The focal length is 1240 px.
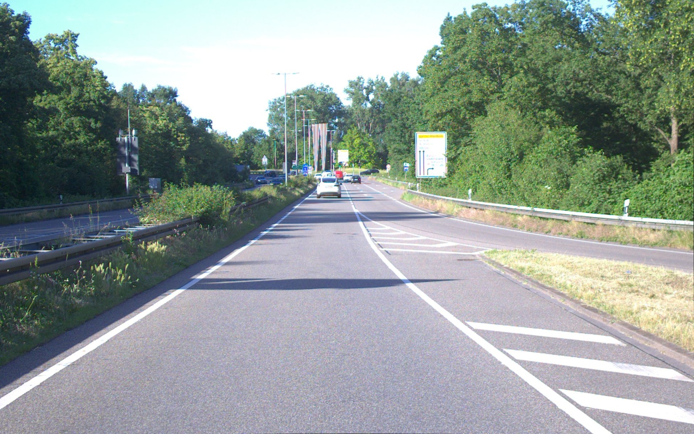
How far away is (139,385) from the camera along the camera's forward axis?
384 inches

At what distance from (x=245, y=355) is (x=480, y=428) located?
154 inches

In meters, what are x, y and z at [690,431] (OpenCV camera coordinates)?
(2.25, 1.41, 8.04)

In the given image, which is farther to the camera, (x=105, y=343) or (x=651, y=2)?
(x=651, y=2)

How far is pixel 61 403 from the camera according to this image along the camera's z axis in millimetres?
8995

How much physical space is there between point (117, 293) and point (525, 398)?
8947 millimetres

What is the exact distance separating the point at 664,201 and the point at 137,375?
33.7m

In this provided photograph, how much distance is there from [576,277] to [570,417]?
1241cm

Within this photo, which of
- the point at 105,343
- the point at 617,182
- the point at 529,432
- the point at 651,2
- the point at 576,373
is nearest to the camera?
the point at 529,432

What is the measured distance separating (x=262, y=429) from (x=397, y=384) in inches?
83.2

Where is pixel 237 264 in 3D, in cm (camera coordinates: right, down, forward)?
(-216, 103, 2491)

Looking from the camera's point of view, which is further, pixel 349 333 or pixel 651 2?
pixel 651 2

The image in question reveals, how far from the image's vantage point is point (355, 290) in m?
19.0

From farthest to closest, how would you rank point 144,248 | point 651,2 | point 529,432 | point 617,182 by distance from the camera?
point 651,2 > point 617,182 > point 144,248 > point 529,432

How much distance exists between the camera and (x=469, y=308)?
16.2m

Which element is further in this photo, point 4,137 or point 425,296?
point 4,137

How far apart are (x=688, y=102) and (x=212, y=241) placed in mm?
48072

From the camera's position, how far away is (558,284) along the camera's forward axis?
19367 millimetres

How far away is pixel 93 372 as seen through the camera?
34.4 feet

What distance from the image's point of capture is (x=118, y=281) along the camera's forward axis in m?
17.9

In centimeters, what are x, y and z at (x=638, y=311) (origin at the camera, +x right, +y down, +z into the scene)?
(351, 117, 1481)

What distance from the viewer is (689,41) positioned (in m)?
67.9

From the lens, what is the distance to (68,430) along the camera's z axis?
26.3 feet
